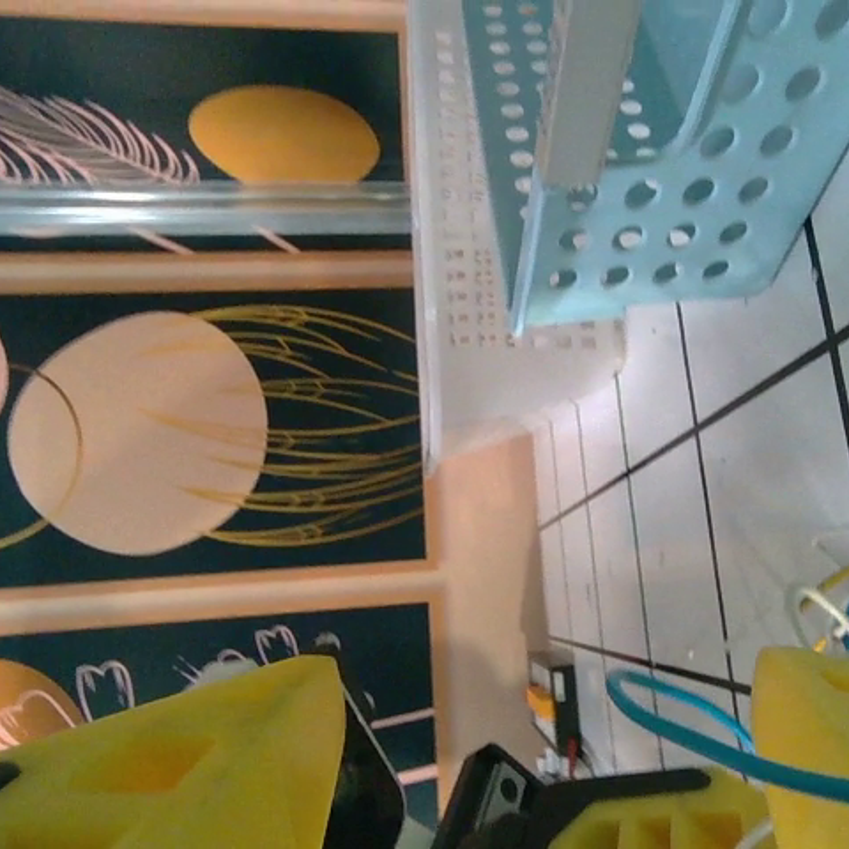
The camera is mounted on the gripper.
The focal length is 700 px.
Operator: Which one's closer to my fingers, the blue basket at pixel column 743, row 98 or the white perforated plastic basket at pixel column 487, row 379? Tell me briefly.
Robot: That would be the blue basket.
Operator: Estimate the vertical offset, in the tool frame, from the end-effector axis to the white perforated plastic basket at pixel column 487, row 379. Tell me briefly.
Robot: The gripper should go 5.6 cm down.
